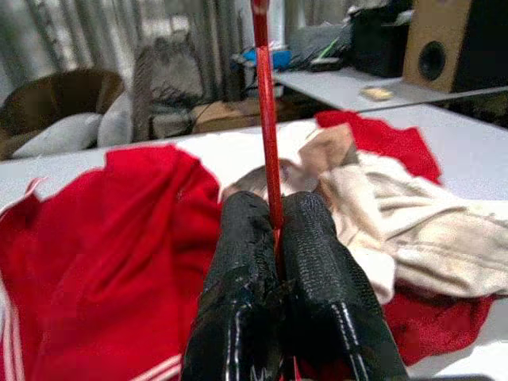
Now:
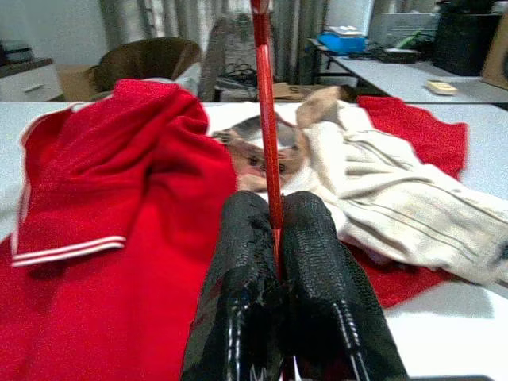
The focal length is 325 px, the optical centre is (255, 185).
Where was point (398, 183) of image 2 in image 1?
[435, 216]
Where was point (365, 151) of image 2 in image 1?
[381, 183]
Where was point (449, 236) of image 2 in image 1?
[497, 260]
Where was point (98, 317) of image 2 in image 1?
out of view
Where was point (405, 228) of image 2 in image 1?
[456, 263]
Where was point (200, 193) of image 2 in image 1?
hidden
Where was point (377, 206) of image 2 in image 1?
[422, 244]
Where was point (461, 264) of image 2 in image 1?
out of view
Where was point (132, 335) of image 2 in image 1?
out of view
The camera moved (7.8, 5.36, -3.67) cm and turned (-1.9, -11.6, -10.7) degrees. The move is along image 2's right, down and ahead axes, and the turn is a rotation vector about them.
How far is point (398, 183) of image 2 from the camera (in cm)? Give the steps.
Match in image 1: (435, 216)
Lens distortion: small
Without the rotation = (435, 216) rotated by (1.9, 11.6, 10.7) degrees = (522, 253)
Parallax in x = 522 - 398 = 124 px
Pixels from centre = 522 - 255 = 267 px
Depth = (focal length × move right - pixels from centre × move ahead) / parallax = (325 × 7.8 - 267 × (-3.67)) / 124 = (2535 - (-979.89)) / 124 = 3514.89 / 124 = 28.3 cm
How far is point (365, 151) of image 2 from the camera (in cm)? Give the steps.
Match in image 1: (381, 183)
Lens distortion: small
Without the rotation = (381, 183) rotated by (1.9, 11.6, 10.7) degrees = (463, 204)
Parallax in x = 463 - 365 = 98 px
Pixels from centre = 463 - 255 = 208 px
Depth = (focal length × move right - pixels from centre × move ahead) / parallax = (325 × 7.8 - 208 × (-3.67)) / 98 = (2535 - (-763.36)) / 98 = 3298.36 / 98 = 33.7 cm
